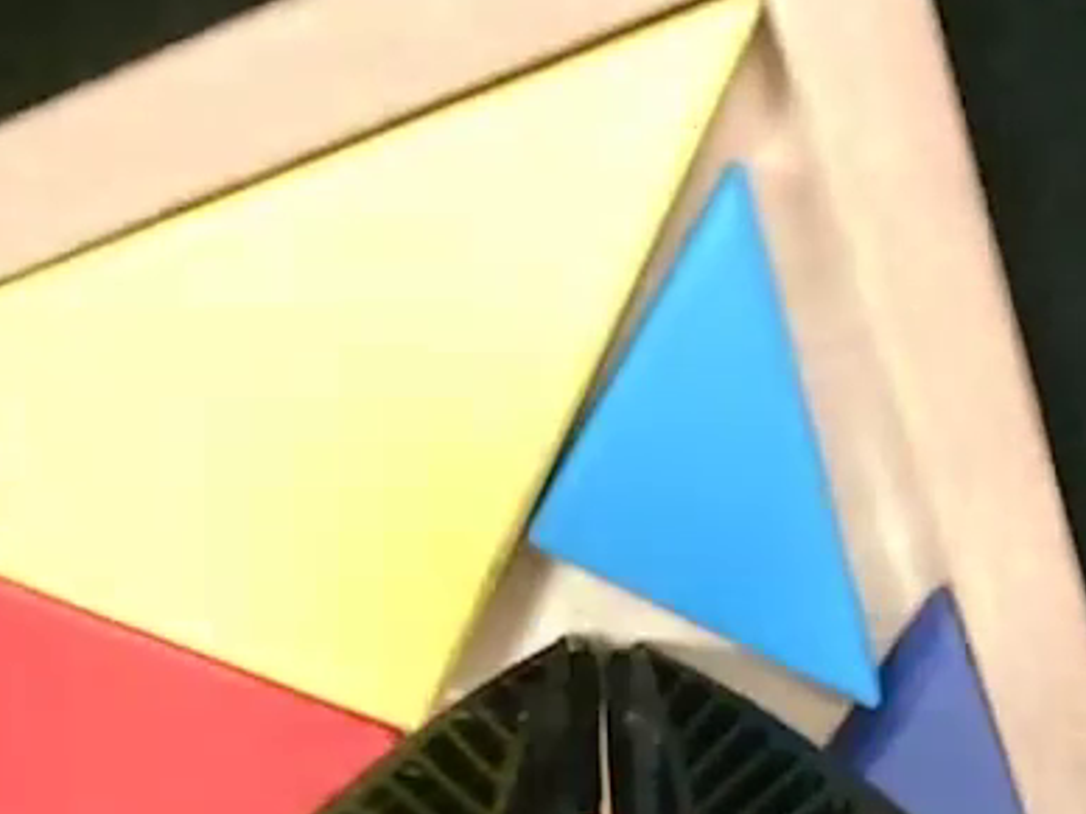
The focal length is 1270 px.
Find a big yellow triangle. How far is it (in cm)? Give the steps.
Position in the image: (258, 432)
Opposite edges: (254, 186), (447, 663)
Size in pixels = √((447 − 254)² + (663 − 186)²) = 515 px
True size ≈ 4.7 cm
Distance from the camera = focal length × true size ÷ size in pixels = 1270 × 4.7 ÷ 515 = 11.6 cm
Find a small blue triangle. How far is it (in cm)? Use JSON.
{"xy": [687, 496], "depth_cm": 11.4}
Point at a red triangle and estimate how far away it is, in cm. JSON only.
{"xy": [116, 770], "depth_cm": 13.0}
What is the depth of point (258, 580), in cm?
12.0
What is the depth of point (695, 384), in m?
0.109
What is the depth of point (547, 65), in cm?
9.9
